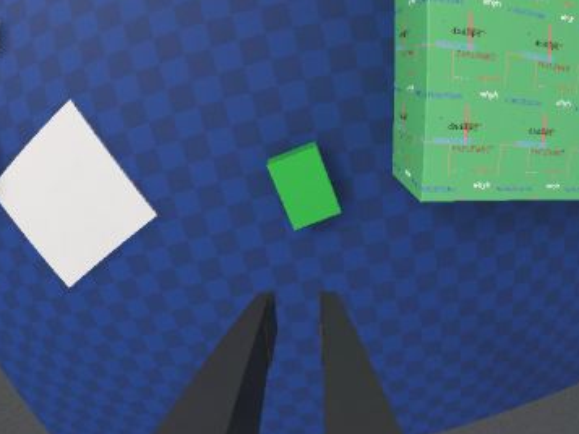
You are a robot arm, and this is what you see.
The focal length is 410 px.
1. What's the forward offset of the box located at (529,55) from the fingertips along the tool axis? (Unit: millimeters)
About 103 mm.
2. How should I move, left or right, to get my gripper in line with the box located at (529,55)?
The answer is right.
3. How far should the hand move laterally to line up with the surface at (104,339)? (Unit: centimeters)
18.5 cm left or so.
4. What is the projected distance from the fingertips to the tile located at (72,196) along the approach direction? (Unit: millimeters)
Around 145 mm to go.
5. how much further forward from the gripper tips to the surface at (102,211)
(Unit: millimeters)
Roughly 148 mm.
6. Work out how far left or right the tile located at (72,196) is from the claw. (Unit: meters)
0.178 m left or so.
